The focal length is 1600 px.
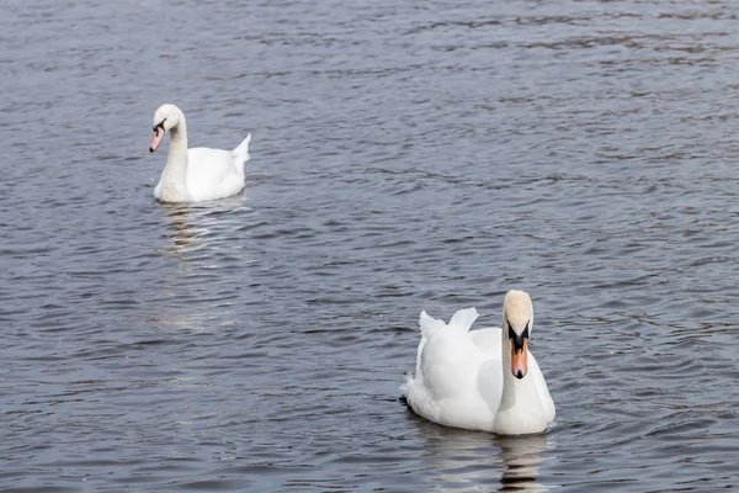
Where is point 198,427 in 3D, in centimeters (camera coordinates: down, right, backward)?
(125, -119, -1113)

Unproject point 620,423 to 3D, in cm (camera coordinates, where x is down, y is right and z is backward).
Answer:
(120, 169, -1083)

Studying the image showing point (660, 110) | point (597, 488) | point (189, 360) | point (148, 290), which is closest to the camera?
point (597, 488)

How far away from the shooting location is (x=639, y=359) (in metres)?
12.1

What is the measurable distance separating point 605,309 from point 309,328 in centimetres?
247

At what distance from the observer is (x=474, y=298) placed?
45.8ft

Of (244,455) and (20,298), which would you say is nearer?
(244,455)

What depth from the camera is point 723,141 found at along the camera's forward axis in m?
19.3

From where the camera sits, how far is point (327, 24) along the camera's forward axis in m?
29.2

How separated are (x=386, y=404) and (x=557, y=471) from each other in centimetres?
179

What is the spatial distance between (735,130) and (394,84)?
5.87m

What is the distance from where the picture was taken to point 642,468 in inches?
395

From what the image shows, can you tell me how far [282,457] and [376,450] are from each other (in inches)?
24.6

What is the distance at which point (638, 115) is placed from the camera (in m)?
21.0

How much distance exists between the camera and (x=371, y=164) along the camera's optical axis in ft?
63.9

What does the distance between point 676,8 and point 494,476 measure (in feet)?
66.5

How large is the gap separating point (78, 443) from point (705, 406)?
4.30m

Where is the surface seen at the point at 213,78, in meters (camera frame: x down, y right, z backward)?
(-2.67, -2.48, -25.45)

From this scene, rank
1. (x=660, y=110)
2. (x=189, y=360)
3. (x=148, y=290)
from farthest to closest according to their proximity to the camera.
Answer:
(x=660, y=110) > (x=148, y=290) > (x=189, y=360)

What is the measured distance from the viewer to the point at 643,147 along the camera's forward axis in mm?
19312

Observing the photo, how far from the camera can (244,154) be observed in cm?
2000

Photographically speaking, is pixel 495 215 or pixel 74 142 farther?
pixel 74 142
